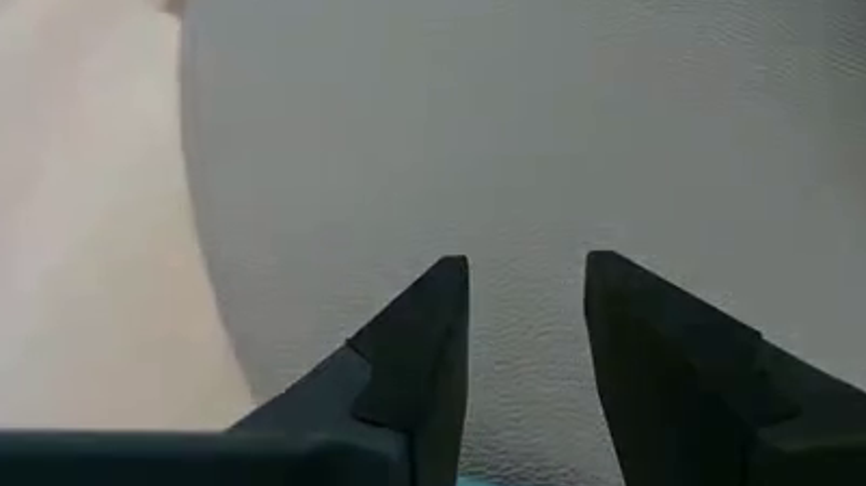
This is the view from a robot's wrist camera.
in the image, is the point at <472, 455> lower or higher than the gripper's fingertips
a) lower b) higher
a
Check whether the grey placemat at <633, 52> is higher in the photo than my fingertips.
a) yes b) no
a
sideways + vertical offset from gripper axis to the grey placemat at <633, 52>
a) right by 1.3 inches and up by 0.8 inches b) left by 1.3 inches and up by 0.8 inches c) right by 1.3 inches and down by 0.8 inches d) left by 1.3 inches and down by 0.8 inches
a
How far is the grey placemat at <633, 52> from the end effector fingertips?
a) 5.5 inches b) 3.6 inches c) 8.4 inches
b
